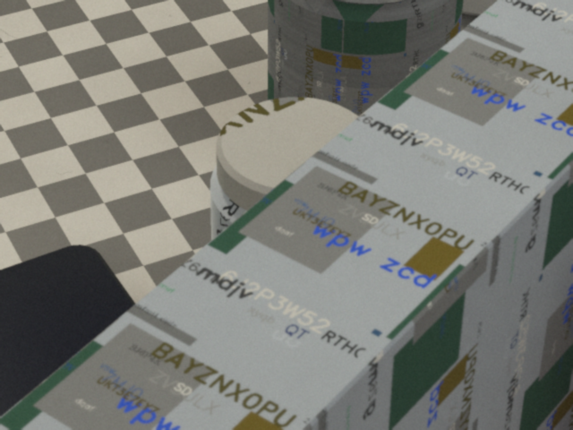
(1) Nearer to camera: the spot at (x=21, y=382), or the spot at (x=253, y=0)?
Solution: That would be the spot at (x=21, y=382).
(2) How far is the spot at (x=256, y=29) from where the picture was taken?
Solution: Somewhere near 33.9 inches.
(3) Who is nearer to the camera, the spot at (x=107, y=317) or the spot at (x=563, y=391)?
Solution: The spot at (x=563, y=391), by the look of it.
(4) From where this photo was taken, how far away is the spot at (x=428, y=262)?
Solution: Around 16.5 inches.
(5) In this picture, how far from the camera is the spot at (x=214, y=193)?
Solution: It's about 24.7 inches away.
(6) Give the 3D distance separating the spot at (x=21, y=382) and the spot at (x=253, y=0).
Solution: Roughly 11.6 inches.
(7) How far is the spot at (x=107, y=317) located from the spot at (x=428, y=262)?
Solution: I'd say 11.5 inches.
